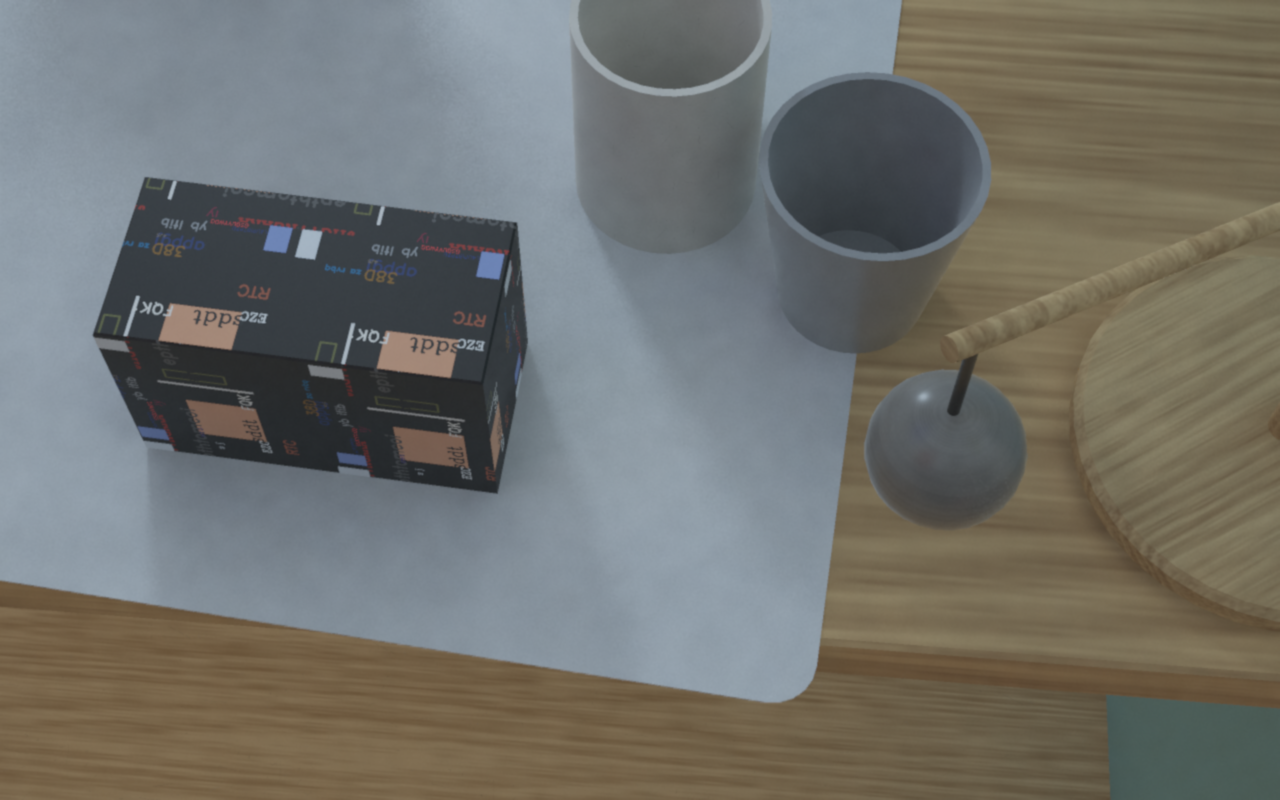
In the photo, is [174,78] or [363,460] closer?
[363,460]

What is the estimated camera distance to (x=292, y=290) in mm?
616

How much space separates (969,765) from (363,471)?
91.9 centimetres

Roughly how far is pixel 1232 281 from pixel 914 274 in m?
0.141

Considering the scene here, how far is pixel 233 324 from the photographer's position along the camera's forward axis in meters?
0.610

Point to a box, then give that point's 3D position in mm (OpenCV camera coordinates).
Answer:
(318, 333), at (-104, -21, 608)

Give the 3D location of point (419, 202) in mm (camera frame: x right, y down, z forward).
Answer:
(-86, -77, 731)

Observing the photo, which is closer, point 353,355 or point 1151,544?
point 353,355

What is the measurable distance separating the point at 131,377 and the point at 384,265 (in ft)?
0.308

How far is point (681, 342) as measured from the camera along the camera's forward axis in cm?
70.1

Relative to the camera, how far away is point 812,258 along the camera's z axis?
2.091 ft

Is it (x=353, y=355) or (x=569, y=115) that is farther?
(x=569, y=115)

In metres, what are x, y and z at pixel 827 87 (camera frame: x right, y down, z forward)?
(0.066, -0.109, 0.659)

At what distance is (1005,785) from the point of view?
1467mm

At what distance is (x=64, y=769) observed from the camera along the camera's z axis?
1468 millimetres

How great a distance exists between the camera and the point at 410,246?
0.625 metres

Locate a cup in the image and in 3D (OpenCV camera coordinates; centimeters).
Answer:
(868,197), at (8.6, -7.6, 70.6)

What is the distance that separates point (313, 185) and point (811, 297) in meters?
0.205

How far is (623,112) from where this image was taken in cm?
65.0
